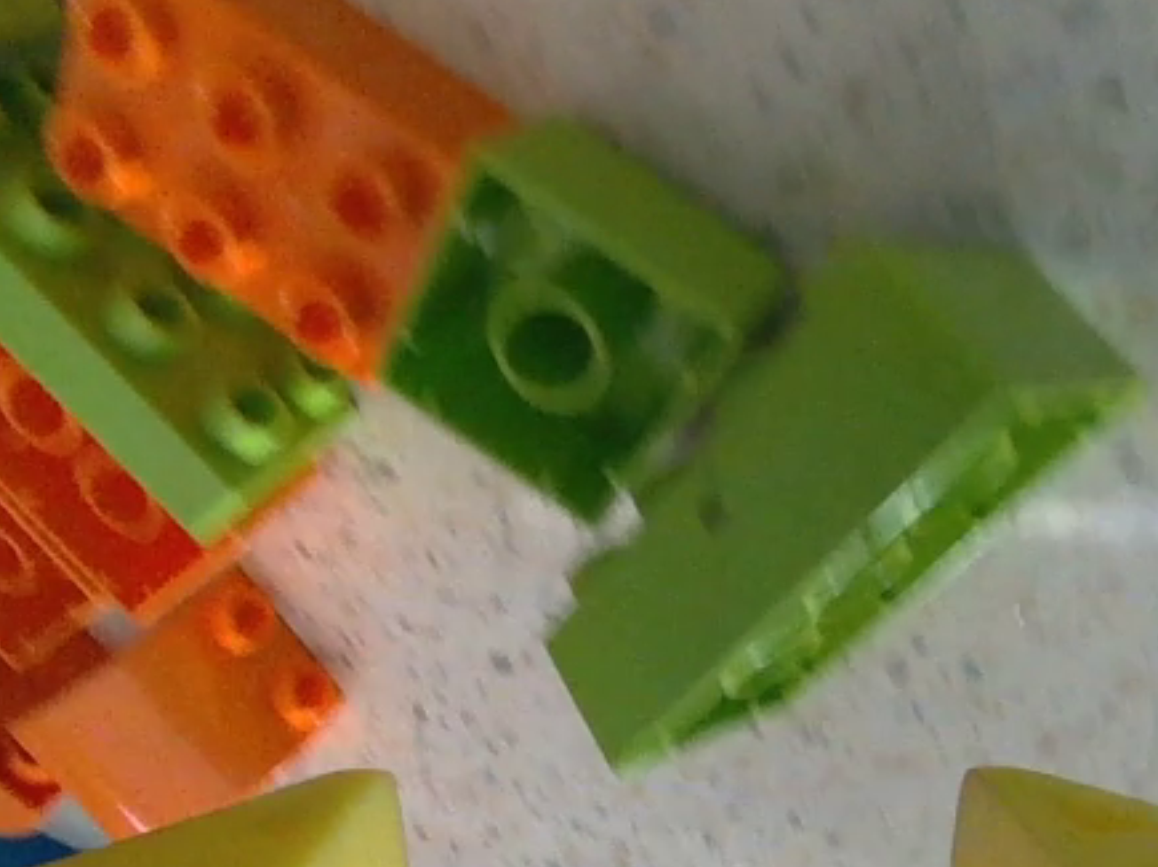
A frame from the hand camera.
Input: The small green brick @ [933, 381] — real length? Reply in plain English.
Output: The object referred to as the small green brick @ [933, 381] is roughly 6.9 centimeters long.
Input: Is the small green brick @ [933, 381] farther from the camera than the long lime brick @ [187, 389], or is it the other way around? Reply in plain English.
Output: Between the long lime brick @ [187, 389] and the small green brick @ [933, 381], the one that lies farther from the camera is the long lime brick.
